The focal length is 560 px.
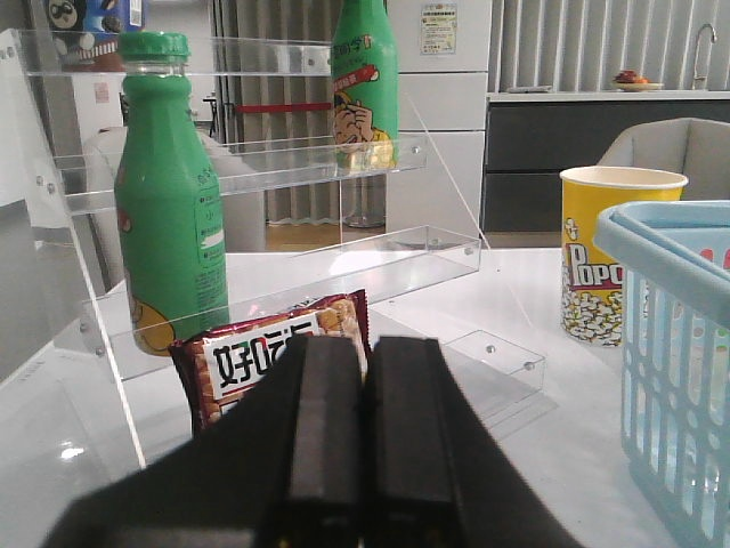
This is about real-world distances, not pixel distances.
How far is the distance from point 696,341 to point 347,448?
0.966ft

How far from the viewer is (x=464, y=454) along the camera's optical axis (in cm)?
7.6

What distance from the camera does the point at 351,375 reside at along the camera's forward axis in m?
0.099

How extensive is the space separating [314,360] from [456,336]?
0.550 m

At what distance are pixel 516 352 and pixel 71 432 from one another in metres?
0.424

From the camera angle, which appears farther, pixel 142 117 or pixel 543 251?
pixel 543 251

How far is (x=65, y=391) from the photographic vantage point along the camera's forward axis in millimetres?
532

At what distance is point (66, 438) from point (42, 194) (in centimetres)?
20.3

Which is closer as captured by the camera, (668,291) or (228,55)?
(668,291)

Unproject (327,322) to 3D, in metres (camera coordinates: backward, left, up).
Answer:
(-0.388, 0.026, -0.051)

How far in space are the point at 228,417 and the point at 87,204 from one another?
1.240 feet

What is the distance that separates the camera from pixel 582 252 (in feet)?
1.923

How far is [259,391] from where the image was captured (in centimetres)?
8.9

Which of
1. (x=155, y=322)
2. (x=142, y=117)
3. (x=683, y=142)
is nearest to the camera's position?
(x=142, y=117)

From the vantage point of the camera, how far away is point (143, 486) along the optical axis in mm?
63

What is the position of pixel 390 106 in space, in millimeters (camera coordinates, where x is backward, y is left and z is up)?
(-534, -24, 135)

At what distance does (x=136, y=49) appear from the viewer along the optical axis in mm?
322

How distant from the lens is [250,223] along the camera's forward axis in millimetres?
1670

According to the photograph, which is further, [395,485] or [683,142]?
[683,142]

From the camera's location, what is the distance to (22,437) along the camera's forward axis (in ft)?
1.507

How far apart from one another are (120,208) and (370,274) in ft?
0.644

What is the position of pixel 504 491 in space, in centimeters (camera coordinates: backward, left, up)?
(-7.0, -1.7, -3.0)

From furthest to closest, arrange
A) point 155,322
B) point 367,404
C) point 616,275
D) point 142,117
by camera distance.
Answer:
point 616,275, point 155,322, point 142,117, point 367,404
